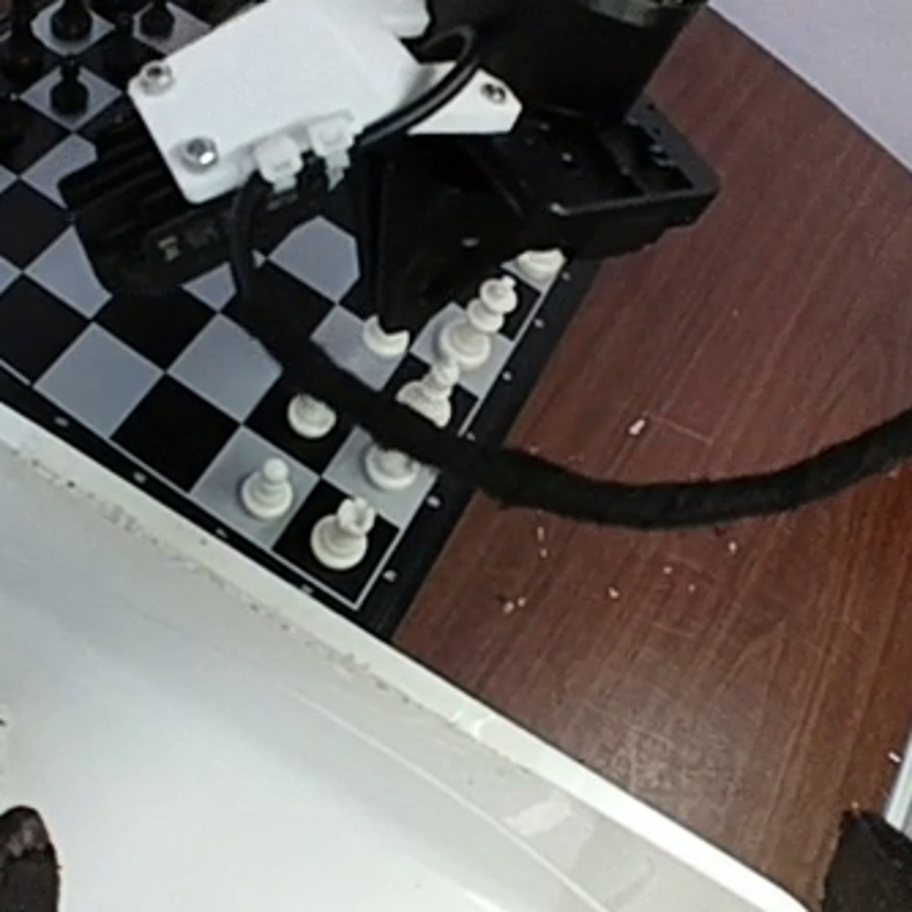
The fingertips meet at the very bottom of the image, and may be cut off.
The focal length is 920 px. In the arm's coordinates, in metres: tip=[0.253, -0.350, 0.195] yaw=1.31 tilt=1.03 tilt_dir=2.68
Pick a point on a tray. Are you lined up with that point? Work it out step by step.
Tray: pixel (353, 675)
Where the gripper would land if lowered straight down: (246, 903)
Error right in the image ≈ 0.012 m
Error up in the image ≈ 0.054 m
Image right, in the arm's axes = (cos(yaw), sin(yaw)) = (cos(1.31), sin(1.31)) = (0.258, 0.966)
Image up, in the arm's axes = (-sin(yaw), cos(yaw)) = (-0.966, 0.258)
Move = error right × image right + error up × image up = 0.012 × (0.258, 0.966) + 0.054 × (-0.966, 0.258) = (-0.049, 0.026) m
Goal = tip + move = (0.253, -0.350) + (-0.049, 0.026) = (0.204, -0.324) m
Length of the move = √((-0.049)² + 0.026²) = 0.055 m
Lined up (within 0.02 m)? 0.055 ≥ 0.02, so no
